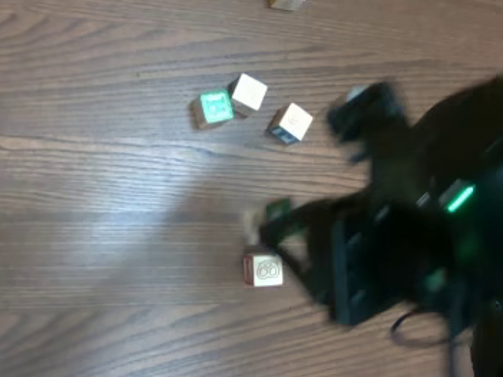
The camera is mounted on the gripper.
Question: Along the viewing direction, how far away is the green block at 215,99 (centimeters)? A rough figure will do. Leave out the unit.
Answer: 46

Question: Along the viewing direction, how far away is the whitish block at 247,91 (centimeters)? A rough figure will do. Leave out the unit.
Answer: 47

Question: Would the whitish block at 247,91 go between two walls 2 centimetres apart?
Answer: Nope

